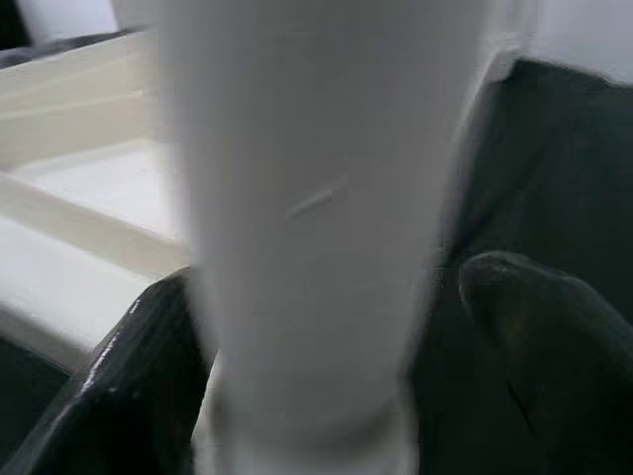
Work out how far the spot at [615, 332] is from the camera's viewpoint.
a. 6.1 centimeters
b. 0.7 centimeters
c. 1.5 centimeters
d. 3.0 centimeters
a

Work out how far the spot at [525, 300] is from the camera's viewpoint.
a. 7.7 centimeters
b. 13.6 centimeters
a

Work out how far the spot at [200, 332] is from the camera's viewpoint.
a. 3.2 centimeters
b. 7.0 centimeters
b

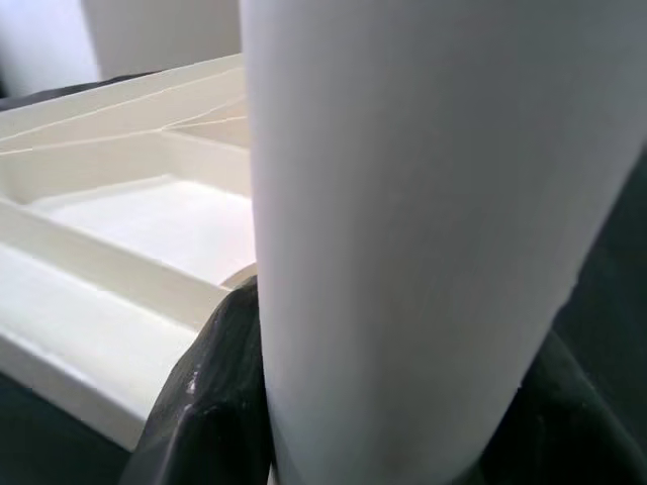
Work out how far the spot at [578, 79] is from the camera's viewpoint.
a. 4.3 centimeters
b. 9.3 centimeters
a

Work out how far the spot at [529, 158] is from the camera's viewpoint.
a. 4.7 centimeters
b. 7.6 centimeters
a

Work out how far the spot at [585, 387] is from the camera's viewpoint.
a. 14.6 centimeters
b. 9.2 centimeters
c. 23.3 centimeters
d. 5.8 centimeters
d

